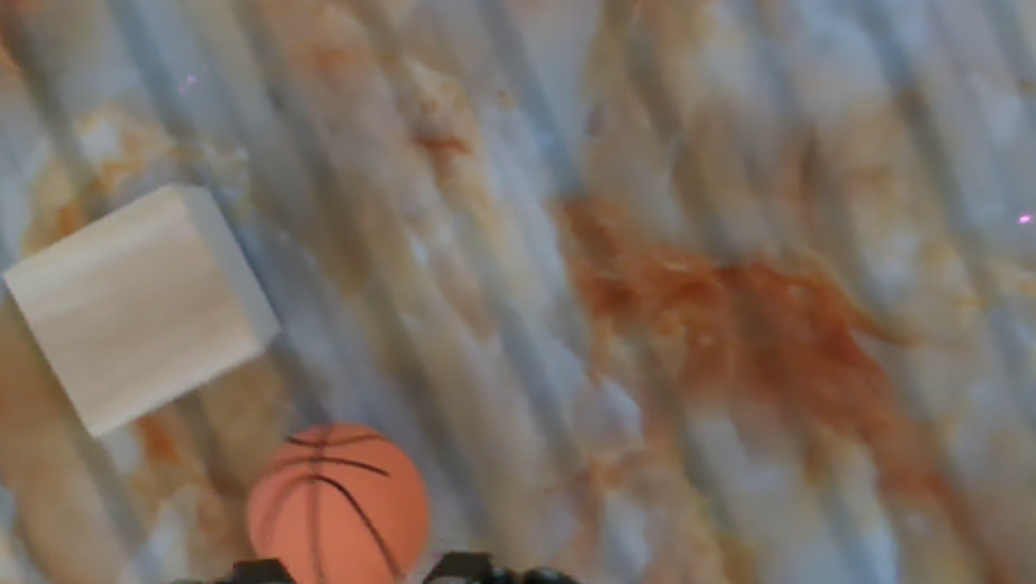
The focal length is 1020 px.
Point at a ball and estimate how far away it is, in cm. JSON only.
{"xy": [338, 499], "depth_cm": 32.1}
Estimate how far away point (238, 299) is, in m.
0.32
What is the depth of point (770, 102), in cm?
36.5
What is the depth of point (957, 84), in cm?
36.2
